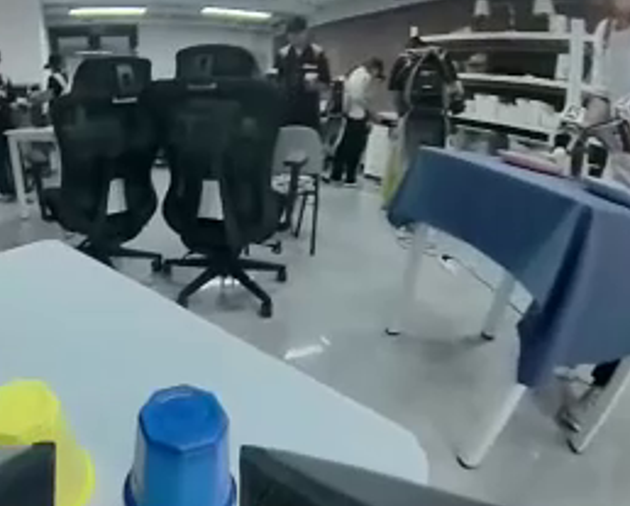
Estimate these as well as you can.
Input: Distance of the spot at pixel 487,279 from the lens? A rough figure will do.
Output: roughly 2.5 m
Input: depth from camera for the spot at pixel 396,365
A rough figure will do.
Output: roughly 1.5 m
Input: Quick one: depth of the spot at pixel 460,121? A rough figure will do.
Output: roughly 4.3 m
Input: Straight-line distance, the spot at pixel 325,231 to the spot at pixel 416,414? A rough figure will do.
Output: roughly 1.9 m
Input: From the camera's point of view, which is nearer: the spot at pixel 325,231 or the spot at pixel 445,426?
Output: the spot at pixel 445,426
